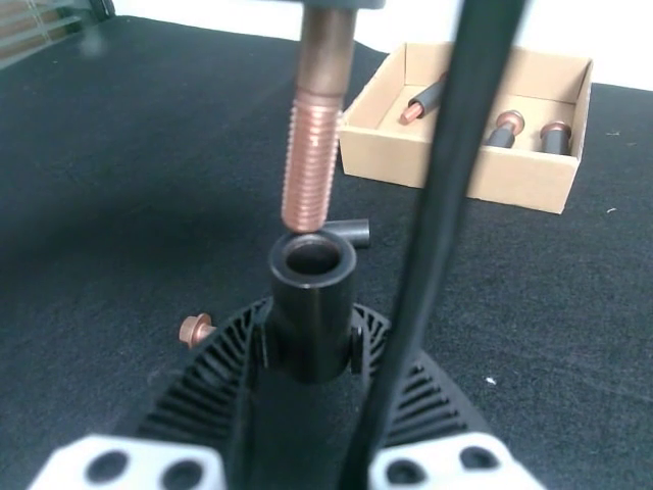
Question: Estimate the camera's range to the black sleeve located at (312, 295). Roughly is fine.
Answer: As far as I can tell, the black sleeve located at (312, 295) is 4 inches from the camera.

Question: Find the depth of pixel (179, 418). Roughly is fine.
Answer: The range from the camera to pixel (179, 418) is 3 inches.

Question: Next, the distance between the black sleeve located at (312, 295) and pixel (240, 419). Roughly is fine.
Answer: Measured in 3D, the distance from the black sleeve located at (312, 295) to pixel (240, 419) is 1 inch.

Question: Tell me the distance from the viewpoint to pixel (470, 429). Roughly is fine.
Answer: Pixel (470, 429) sits 3 inches from the camera.

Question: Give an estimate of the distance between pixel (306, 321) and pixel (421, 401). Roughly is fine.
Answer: Between pixel (306, 321) and pixel (421, 401), the distance is 1 inch.

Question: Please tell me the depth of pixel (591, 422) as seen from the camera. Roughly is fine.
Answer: The range from the camera to pixel (591, 422) is 8 inches.

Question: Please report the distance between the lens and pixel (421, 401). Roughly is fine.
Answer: Pixel (421, 401) appears at a camera distance of 4 inches.

